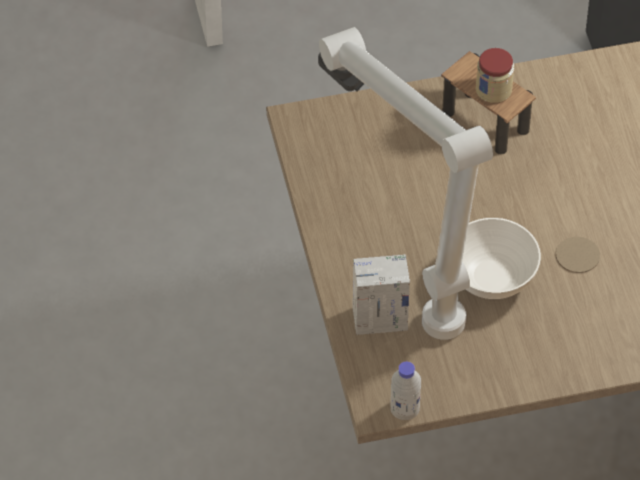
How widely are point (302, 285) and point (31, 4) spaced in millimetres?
1091

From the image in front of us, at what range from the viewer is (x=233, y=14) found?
6.863 meters

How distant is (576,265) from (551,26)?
1.436m

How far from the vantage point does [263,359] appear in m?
6.245

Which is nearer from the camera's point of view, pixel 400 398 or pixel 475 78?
pixel 400 398

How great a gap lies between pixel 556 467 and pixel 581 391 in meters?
0.752

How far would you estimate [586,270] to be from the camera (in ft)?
18.103

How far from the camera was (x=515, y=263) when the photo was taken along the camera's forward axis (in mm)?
5522

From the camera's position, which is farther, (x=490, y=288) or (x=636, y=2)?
(x=636, y=2)

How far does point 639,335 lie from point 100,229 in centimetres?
155.0

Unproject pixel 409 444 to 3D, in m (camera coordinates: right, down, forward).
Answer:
(0.196, 0.449, 6.109)

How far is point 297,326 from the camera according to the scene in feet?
20.667

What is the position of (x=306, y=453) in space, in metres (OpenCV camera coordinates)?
(-0.030, 0.468, 6.095)

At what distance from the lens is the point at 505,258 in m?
5.532

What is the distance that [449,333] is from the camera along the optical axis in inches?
212.73

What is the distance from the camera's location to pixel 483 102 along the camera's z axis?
5633 millimetres

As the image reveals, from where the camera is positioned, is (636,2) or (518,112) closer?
(518,112)
